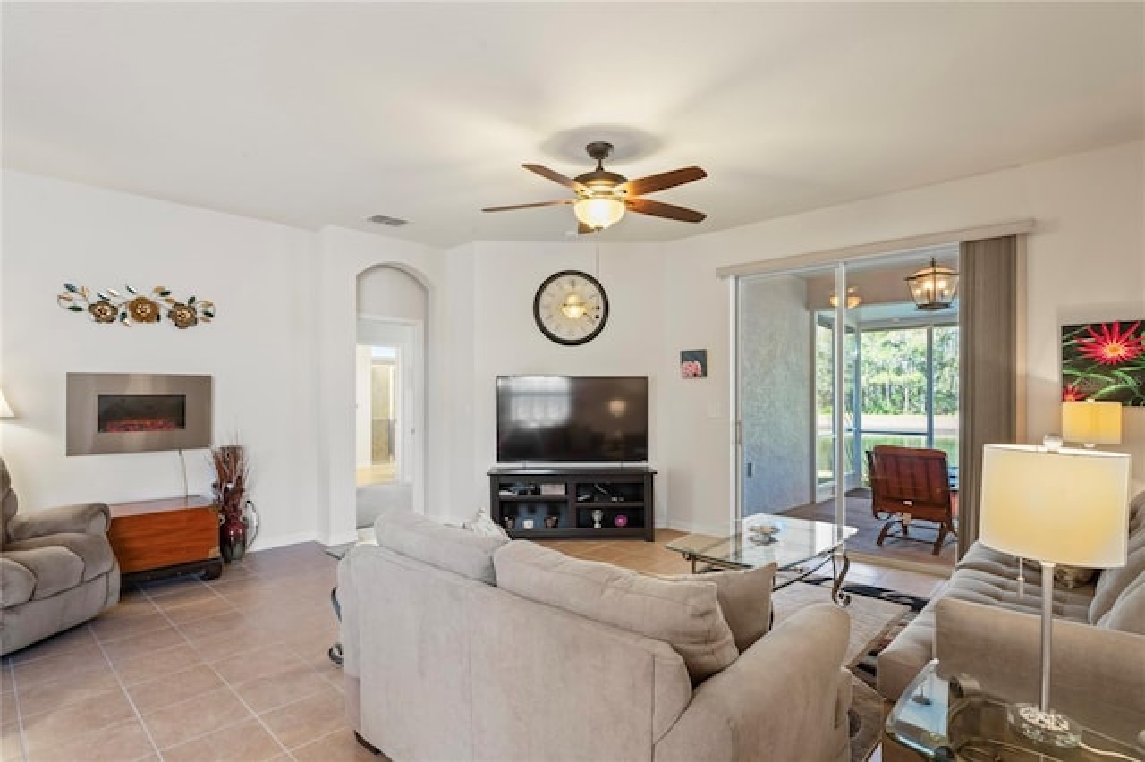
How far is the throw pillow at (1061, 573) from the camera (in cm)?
284.6
